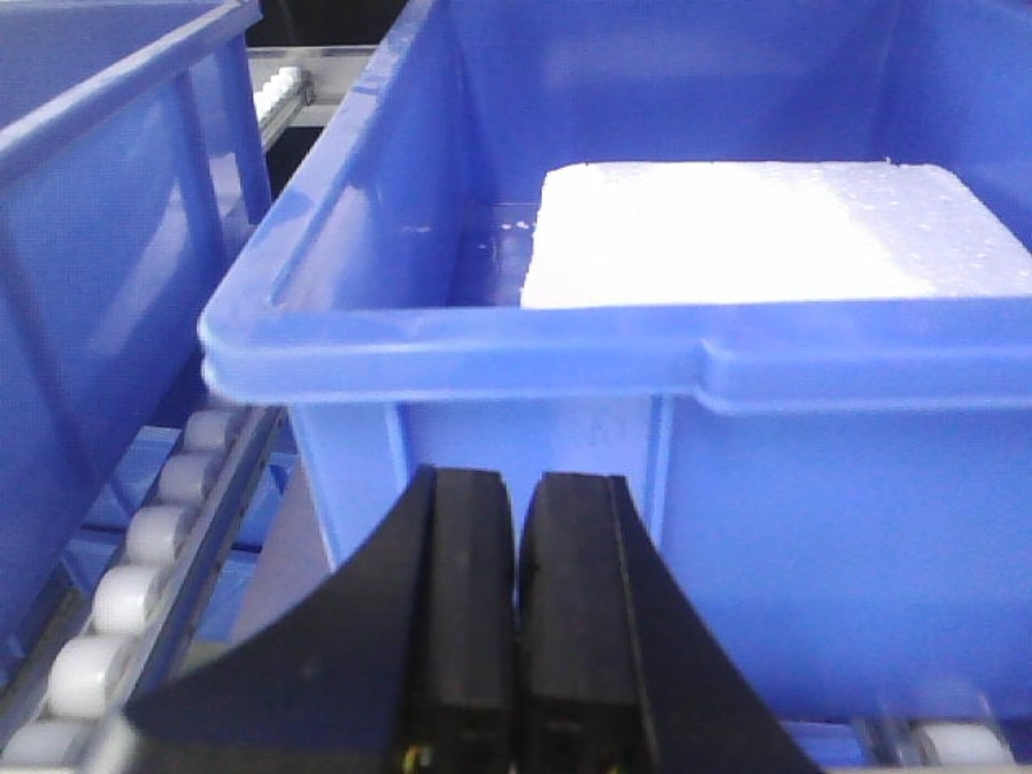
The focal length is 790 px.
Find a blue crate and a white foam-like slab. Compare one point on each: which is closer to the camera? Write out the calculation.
Blue crate: pixel (645, 357), depth: about 17.5 cm
White foam-like slab: pixel (774, 234), depth: about 42.0 cm
Depths: 17.5 < 42.0
Closer: blue crate
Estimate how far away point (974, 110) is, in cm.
46.6
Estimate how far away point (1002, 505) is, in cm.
21.0
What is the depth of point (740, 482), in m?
0.208
